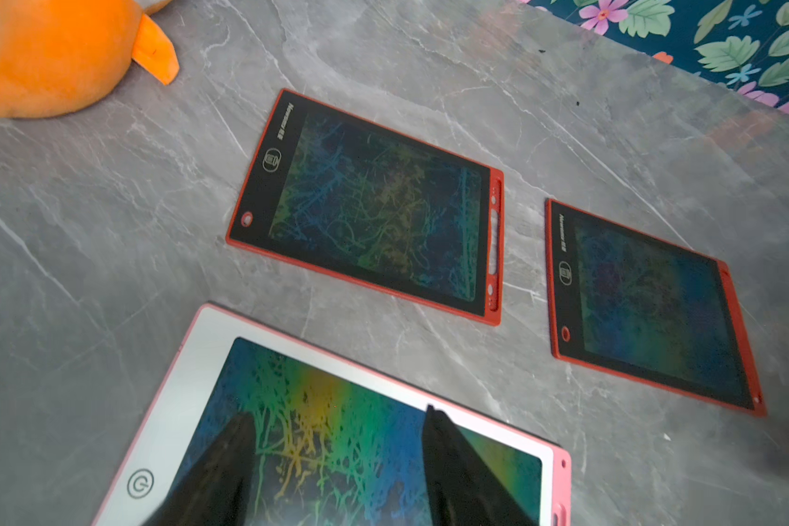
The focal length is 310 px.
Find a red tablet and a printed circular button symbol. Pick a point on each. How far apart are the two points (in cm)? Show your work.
Red tablet: pixel (364, 205), depth ≈ 25.9 cm
Printed circular button symbol: pixel (140, 483), depth ≈ 17.0 cm
Gap across the image ≈ 19.8 cm
Depth gap = 25.9 - 17.0 = 8.9 cm
Straight-line distance = √(gap across the image² + depth gap²) = √(19.8² + 8.9²) = 21.7 cm
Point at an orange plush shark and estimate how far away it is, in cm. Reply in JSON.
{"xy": [72, 26], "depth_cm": 20.1}
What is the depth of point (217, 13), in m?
0.29
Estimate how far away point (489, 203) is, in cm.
29.0
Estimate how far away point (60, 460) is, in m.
0.17
